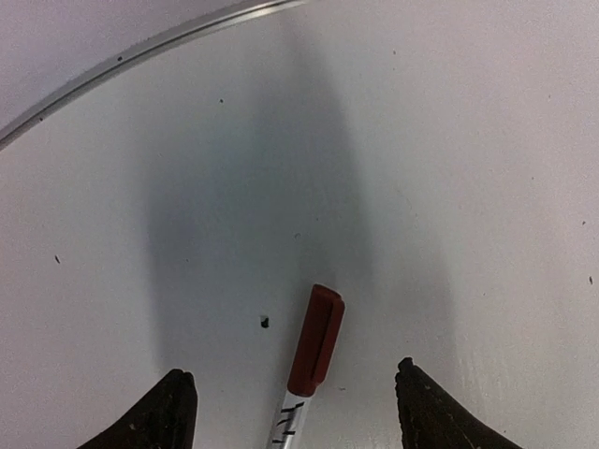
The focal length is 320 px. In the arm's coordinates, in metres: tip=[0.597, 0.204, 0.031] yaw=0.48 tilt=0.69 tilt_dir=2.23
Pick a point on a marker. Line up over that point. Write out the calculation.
Marker: at (325, 311)
Where the gripper would land: (306, 374)
Offset right in the picture ≈ 0.007 m
Offset up in the picture ≈ 0.024 m
Picture right, in the arm's axes = (cos(yaw), sin(yaw)) = (cos(0.48), sin(0.48)) = (0.887, 0.462)
Picture up, in the arm's axes = (-sin(yaw), cos(yaw)) = (-0.462, 0.887)
Move = offset right × picture right + offset up × picture up = 0.007 × (0.887, 0.462) + 0.024 × (-0.462, 0.887) = (-0.005, 0.025) m
New position = tip + move = (0.597, 0.204) + (-0.005, 0.025) = (0.592, 0.229) m
Distance to move = √((-0.005)² + 0.025²) = 0.025 m
Lined up before the move (within 0.02 m)? 0.025 ≥ 0.02, so no
